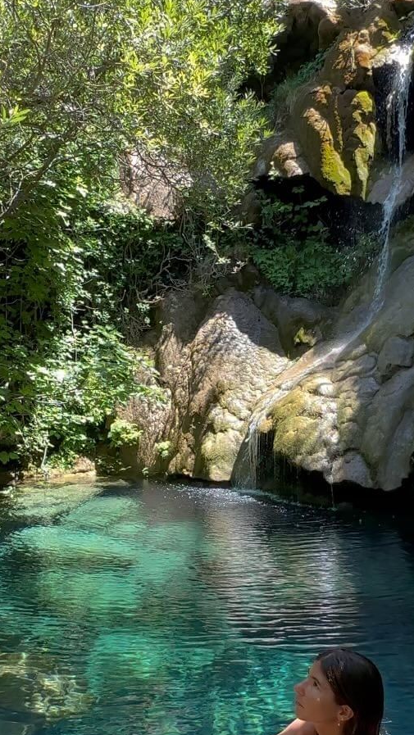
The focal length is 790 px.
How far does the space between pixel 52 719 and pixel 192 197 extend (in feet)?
37.5

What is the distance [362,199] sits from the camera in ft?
50.4

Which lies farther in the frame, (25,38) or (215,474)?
(215,474)

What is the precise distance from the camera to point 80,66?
7716mm

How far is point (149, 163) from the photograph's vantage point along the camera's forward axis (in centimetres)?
1248

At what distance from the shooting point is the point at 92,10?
7.41 metres

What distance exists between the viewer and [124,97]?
841 centimetres

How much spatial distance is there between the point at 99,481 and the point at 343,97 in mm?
8478

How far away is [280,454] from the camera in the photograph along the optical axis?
12064 millimetres

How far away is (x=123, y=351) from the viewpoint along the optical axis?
47.5ft

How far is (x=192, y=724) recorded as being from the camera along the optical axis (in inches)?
207

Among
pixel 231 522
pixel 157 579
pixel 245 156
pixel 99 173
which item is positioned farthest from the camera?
pixel 245 156

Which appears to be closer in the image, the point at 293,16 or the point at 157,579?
the point at 157,579

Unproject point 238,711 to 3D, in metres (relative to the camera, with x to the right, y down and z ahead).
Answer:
(0.22, 2.42, 5.40)

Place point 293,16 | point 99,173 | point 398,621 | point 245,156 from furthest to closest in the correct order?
point 293,16 → point 245,156 → point 99,173 → point 398,621

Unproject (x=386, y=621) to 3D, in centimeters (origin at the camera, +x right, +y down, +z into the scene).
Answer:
(159, 227, 691)

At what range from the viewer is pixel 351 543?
9496 mm

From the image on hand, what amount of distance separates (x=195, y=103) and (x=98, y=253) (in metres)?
4.82

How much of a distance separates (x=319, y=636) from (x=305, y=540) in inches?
124

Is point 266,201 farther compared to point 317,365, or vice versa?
point 266,201

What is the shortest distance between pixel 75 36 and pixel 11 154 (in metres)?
1.40

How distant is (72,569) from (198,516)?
2806 mm

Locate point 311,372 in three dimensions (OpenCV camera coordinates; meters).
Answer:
(1.72, 0.11, 13.24)
